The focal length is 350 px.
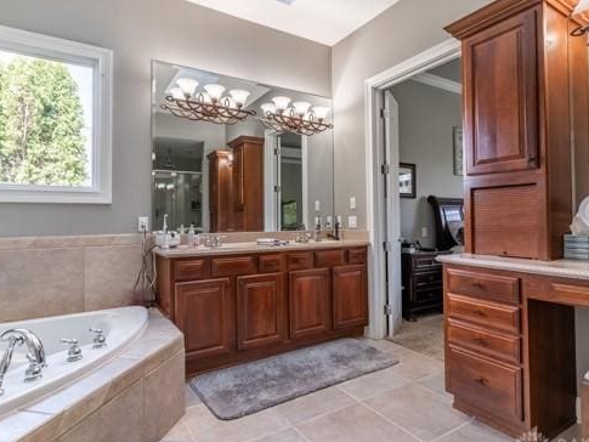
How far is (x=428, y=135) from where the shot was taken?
4.60m

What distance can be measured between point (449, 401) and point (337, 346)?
3.58 feet

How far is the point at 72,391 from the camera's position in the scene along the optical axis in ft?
4.44

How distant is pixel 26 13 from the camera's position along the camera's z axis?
7.97 ft

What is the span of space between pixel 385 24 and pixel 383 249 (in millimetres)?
2073

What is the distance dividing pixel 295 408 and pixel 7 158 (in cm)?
256

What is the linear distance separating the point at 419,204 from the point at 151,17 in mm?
3534

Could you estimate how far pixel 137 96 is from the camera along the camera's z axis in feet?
9.22

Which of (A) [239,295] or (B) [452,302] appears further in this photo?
(A) [239,295]

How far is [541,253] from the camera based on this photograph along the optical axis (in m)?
1.84

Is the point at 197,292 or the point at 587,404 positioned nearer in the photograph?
the point at 587,404

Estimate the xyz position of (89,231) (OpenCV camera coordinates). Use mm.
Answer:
(-1535, 77, 2594)

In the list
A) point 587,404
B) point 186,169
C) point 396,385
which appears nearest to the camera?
point 587,404

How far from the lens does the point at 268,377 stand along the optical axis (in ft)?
8.19

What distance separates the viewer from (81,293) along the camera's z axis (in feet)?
8.32

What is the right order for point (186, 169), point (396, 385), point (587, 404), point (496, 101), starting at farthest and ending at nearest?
point (186, 169)
point (396, 385)
point (496, 101)
point (587, 404)

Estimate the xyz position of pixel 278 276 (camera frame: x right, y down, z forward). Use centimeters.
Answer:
(-13, 45, 286)

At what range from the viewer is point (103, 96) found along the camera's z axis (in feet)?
8.75

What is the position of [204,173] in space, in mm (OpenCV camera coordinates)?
(-807, -431, 3125)

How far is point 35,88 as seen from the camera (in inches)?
99.5

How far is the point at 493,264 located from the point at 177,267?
195 centimetres

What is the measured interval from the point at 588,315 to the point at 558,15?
5.34 ft

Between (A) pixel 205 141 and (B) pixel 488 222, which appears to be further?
(A) pixel 205 141
